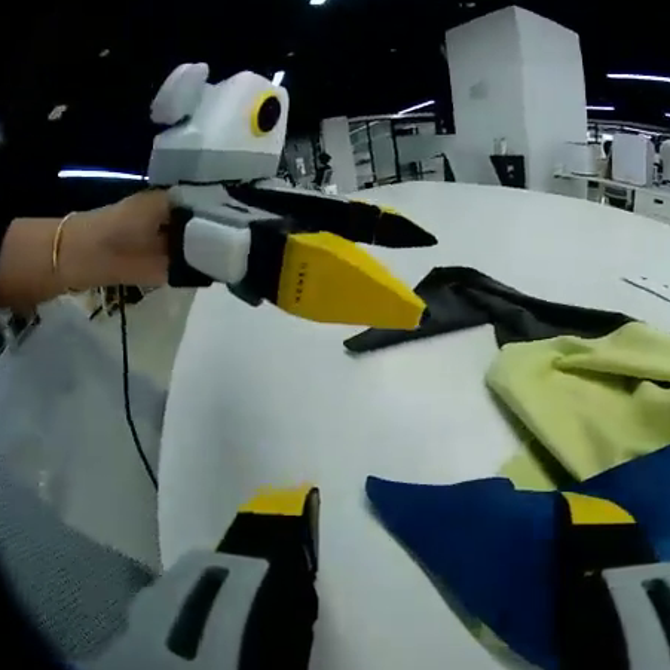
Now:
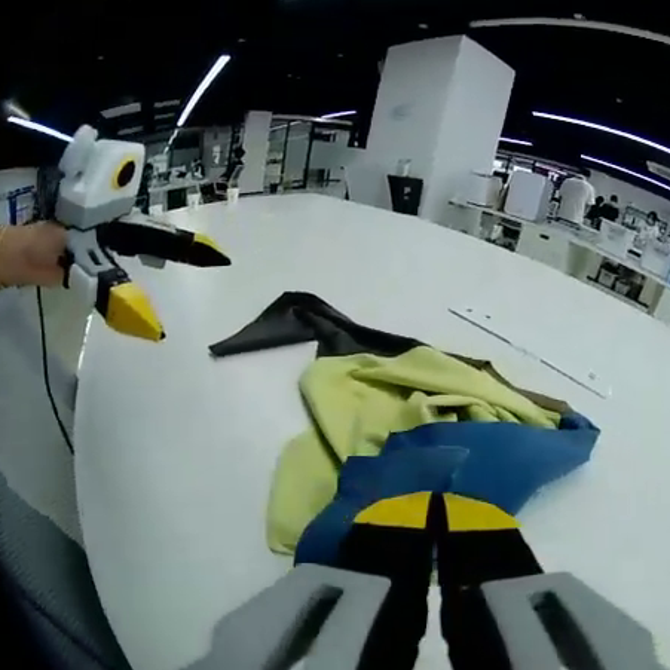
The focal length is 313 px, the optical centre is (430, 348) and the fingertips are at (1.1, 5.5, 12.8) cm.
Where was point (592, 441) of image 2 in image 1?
out of view
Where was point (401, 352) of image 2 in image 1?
[609, 332]
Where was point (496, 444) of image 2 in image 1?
out of view
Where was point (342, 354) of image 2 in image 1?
[534, 338]
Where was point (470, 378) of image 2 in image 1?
out of view
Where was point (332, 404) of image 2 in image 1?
[545, 405]
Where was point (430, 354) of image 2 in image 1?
[648, 332]
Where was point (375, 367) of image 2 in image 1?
[583, 353]
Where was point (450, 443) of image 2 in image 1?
out of view
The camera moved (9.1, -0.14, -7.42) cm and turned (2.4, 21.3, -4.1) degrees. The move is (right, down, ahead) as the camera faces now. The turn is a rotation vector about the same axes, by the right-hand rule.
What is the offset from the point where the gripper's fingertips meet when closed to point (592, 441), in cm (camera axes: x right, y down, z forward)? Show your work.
Match in image 1: out of view, so can't triangulate
Estimated depth ≈ 28.7 cm
Right of the camera ≈ 16.9 cm
Down from the camera ≈ 9.8 cm
Offset = (right, down, depth) - fingertips = (16.9, 9.8, 28.7) - (1.1, 5.5, 12.8) = (15.8, 4.3, 15.9) cm
Between the fingers? no
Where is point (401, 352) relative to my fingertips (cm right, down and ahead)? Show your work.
Match in image 1: (609, 332)
Lens distortion: too large to triangulate
Estimated depth ≈ 36.7 cm
Right of the camera = (x - centre x) * depth / focal length = (401 - 430) * 36.7 / 313 = -3.4 cm
Down from the camera = (y - centre y) * depth / focal length = (352 - 348) * 36.7 / 313 = 0.5 cm
Offset = (right, down, depth) - fingertips = (-3.4, 0.5, 36.7) - (1.1, 5.5, 12.8) = (-4.5, -5.0, 23.9) cm
Between the fingers? no
